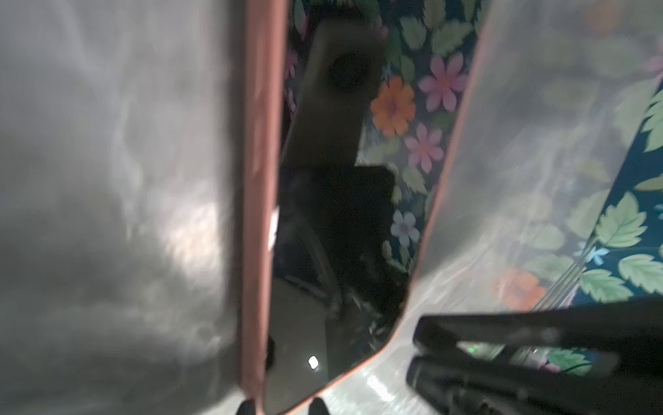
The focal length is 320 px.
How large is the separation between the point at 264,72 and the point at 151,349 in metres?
0.063

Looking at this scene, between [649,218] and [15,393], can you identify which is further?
[649,218]

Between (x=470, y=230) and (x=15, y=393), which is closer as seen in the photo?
(x=15, y=393)

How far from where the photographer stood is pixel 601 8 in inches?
7.81

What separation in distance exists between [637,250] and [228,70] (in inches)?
25.68

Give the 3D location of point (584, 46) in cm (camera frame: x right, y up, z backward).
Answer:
(13.4, 8.0, -20.2)

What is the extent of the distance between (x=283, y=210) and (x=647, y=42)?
1.167ft

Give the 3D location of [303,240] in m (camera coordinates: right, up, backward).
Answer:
(-0.009, -0.009, -0.089)

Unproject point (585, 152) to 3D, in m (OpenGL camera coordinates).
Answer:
(0.203, 0.039, -0.296)

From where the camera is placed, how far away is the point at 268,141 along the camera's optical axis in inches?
2.64

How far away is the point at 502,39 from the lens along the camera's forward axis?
13.5 cm

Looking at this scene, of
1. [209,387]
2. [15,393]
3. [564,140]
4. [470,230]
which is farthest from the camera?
[564,140]

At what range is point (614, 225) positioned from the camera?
0.534 m

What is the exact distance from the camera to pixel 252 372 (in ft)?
0.283

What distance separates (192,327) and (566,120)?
0.249m

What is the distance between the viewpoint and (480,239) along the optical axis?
0.197 metres

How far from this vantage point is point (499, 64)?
14.1 cm

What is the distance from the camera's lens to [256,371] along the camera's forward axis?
0.279 feet

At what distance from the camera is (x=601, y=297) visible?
1.852 ft

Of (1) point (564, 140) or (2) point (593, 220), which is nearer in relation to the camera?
(1) point (564, 140)

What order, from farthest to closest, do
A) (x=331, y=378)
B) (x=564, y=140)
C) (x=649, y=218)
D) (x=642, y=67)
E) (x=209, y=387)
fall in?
(x=649, y=218) > (x=642, y=67) > (x=564, y=140) > (x=331, y=378) > (x=209, y=387)

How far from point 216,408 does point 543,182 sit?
24.6 cm

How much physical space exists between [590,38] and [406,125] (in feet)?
0.541
